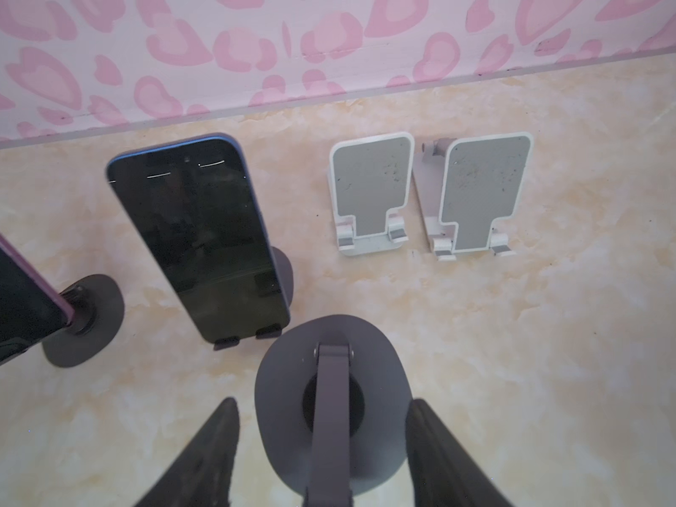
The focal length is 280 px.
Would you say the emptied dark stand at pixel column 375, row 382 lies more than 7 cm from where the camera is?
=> Yes
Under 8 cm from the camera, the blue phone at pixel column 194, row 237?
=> No
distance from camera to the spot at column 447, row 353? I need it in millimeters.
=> 249 mm
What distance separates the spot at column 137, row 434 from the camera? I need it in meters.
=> 0.230 m
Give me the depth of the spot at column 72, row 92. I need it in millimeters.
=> 352 mm
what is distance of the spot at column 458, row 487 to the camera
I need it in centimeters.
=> 6.4 cm
